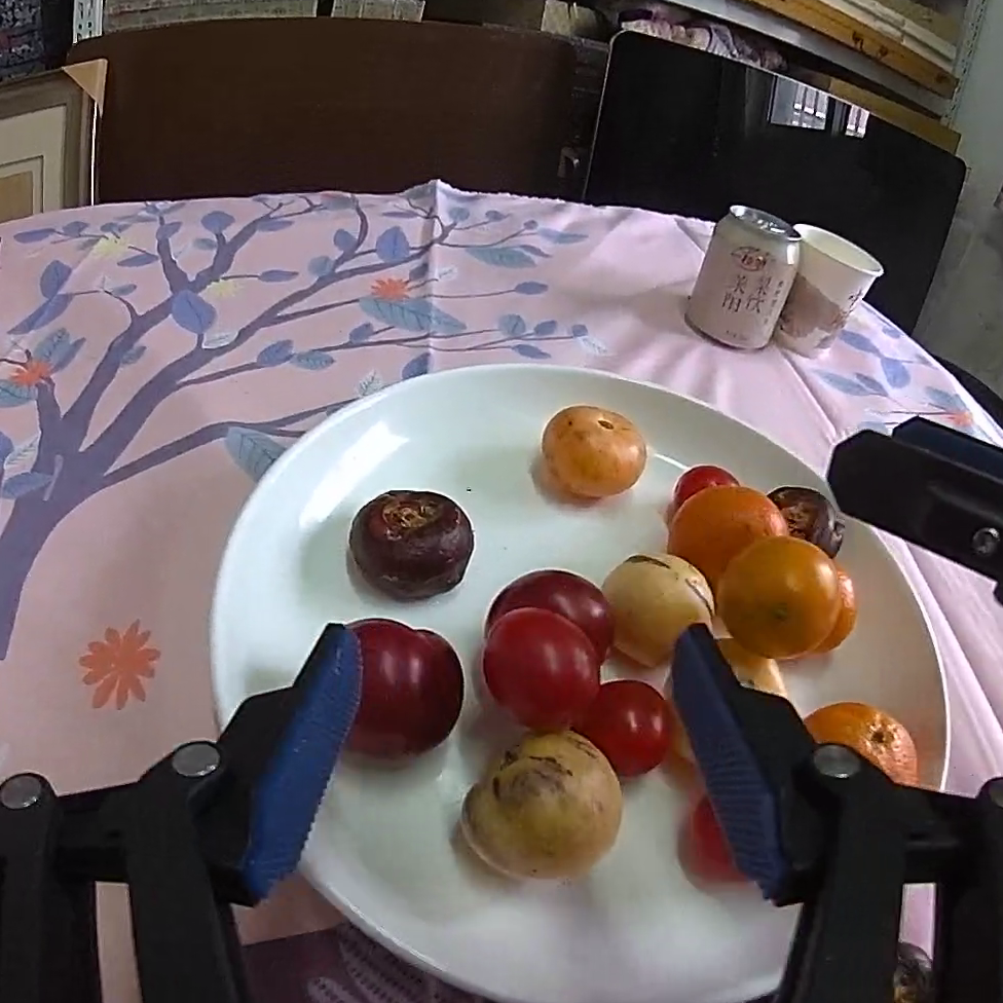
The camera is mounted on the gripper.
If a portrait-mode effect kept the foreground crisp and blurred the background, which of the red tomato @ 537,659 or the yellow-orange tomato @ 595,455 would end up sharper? the red tomato
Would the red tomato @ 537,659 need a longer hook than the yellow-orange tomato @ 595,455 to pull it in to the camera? no
